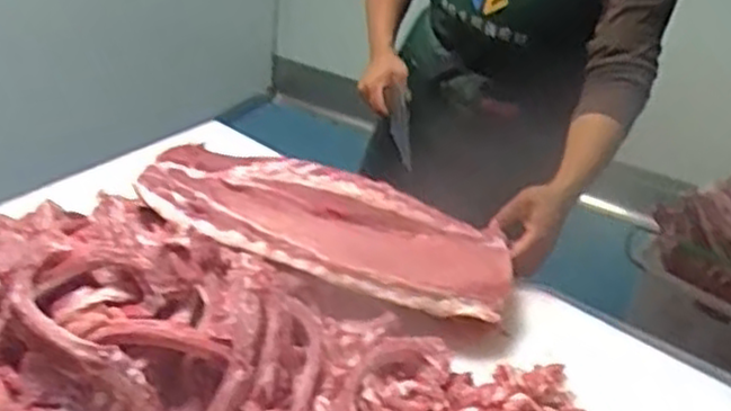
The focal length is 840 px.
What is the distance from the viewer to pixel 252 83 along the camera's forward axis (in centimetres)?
283.5

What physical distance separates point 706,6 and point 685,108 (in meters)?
0.27

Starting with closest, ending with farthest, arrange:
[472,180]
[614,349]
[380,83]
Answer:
1. [614,349]
2. [380,83]
3. [472,180]

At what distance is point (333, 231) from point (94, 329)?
0.33m

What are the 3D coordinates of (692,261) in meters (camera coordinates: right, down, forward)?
(0.748, 0.130, 1.949)

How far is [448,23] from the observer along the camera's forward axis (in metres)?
1.36

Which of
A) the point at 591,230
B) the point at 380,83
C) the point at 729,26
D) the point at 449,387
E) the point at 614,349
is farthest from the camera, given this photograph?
the point at 591,230

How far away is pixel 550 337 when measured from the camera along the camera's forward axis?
1.08 meters

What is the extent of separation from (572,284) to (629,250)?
0.522 ft

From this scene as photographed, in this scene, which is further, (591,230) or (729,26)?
(591,230)

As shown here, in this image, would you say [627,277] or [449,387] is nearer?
[449,387]

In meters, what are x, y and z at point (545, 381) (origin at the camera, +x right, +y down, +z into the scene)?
(0.208, 0.203, 0.971)

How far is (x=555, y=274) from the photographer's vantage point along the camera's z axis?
2.10 metres

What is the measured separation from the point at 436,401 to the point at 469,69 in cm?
63.5

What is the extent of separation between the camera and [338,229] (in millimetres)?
1059

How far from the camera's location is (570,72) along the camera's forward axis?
136.2cm

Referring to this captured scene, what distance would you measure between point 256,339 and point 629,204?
1.45 metres

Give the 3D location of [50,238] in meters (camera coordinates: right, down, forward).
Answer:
(-0.354, 0.037, 0.925)

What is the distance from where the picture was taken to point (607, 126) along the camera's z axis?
1.21 metres

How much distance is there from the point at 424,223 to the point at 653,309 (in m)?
1.27

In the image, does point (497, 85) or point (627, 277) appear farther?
point (627, 277)

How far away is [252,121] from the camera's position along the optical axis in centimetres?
269.5

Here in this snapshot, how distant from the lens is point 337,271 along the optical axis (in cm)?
101.6
